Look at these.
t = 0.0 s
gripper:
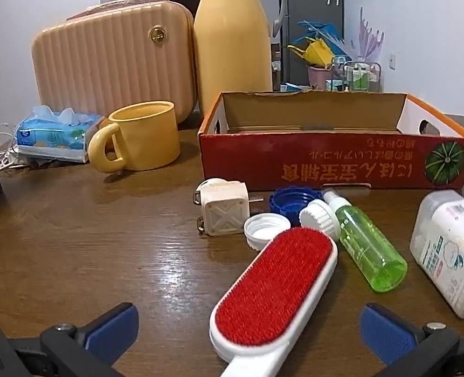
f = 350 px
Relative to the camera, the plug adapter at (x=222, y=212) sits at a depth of 12.5 inches.
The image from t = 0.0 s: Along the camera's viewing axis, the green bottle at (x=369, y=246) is 9.9 inches out.
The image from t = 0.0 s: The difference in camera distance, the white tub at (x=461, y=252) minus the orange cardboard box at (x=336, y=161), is -6.8 inches.
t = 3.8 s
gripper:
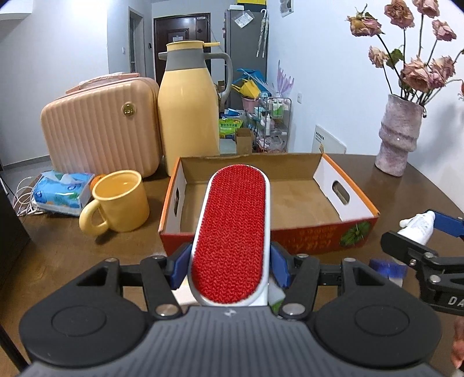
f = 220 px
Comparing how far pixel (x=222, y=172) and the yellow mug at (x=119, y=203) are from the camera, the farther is the yellow mug at (x=119, y=203).
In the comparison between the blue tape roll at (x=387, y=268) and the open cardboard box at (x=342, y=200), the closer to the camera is the blue tape roll.
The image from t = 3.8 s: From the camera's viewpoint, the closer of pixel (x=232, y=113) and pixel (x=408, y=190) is pixel (x=408, y=190).
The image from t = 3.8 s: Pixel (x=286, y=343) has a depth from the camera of 1.8 inches.
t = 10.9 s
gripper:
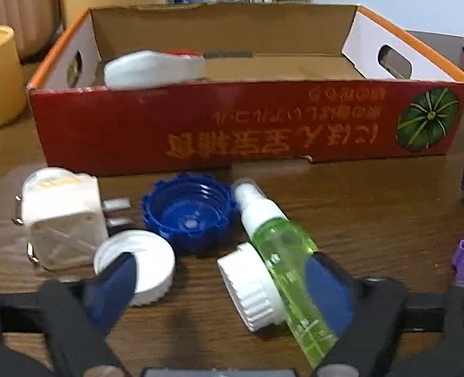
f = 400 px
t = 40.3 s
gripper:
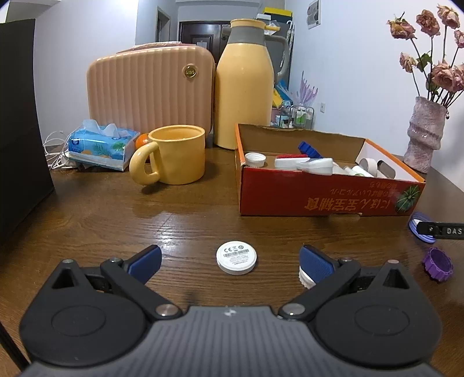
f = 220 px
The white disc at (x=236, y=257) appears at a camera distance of 8.3 inches.
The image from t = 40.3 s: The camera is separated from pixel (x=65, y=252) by 7.8 inches.
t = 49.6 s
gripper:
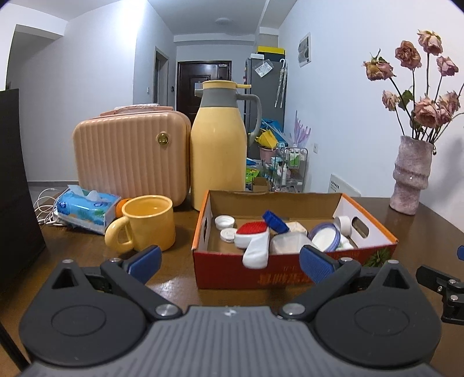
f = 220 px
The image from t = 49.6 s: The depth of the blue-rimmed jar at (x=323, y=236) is 14.2 inches.
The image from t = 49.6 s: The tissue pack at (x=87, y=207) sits 14.9 inches from the camera.
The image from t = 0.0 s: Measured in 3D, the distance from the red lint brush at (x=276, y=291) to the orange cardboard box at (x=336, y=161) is 7.9 inches.
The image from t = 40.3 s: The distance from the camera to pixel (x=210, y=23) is 136.9 inches.
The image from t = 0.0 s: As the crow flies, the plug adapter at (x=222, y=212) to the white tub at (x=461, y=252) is 8.1 inches.
